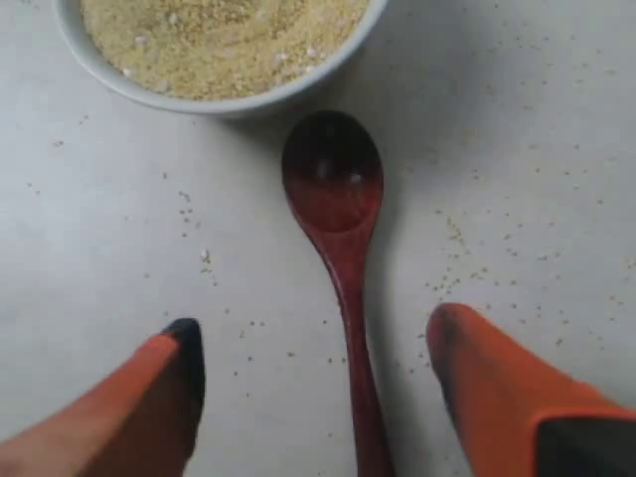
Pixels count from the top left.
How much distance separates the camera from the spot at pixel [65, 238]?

0.215 m.

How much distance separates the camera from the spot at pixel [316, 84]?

0.164 m.

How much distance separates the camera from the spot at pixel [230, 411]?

0.190 m.

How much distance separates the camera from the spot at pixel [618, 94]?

0.205 m.

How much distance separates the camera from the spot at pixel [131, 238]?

0.211 m.

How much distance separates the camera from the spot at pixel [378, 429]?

0.177 m.

